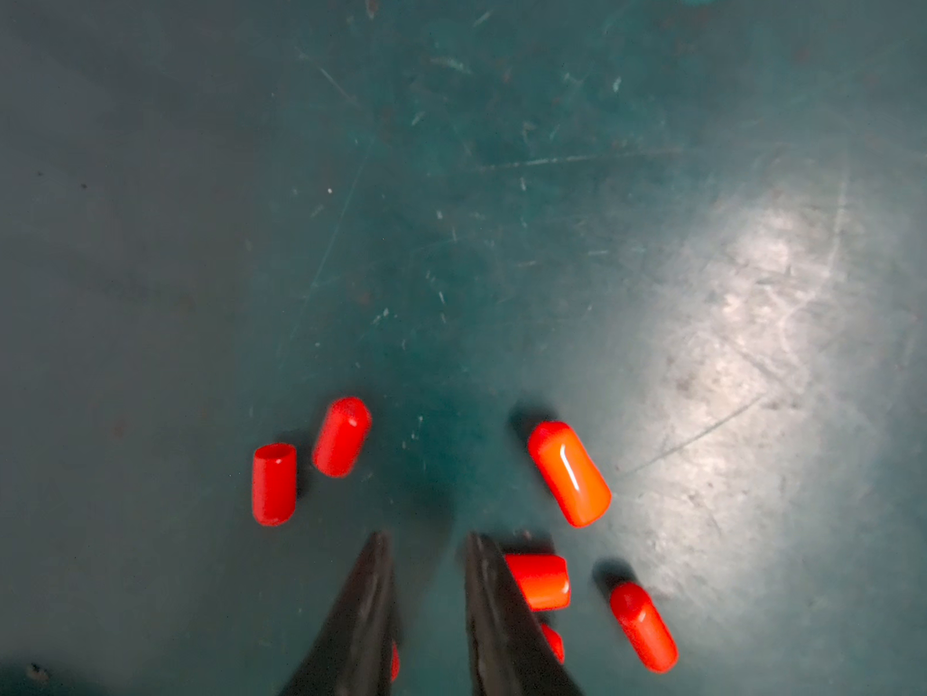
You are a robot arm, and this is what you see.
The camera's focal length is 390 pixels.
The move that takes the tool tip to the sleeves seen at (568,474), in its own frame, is 3.1 centimetres to the right, 2.1 centimetres up and 0.5 centimetres forward.
